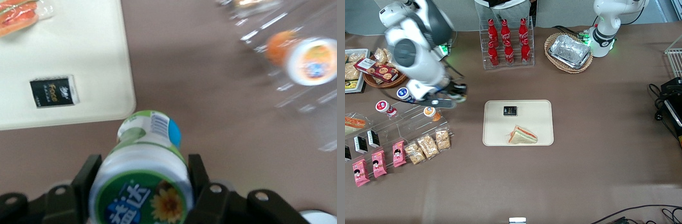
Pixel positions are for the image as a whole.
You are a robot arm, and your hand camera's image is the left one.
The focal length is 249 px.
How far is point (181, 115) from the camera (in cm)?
49.1
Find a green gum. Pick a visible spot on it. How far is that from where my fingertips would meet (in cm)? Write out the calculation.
Where the fingertips would meet: pixel (146, 163), depth ≈ 15.5 cm
Green gum: pixel (142, 182), depth ≈ 12.0 cm
Ahead = object depth − fingertip depth = 12.0 − 15.5 = -3.5 cm
Right of the fingertips ≈ 0.0 cm
Down from the fingertips ≈ -0.3 cm
Total distance = √(ahead² + right² + down²) = √((-3.5)² + 0.0² + (-0.3)²) = 3.5 cm
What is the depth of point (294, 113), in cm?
48.8
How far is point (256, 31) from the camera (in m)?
0.438
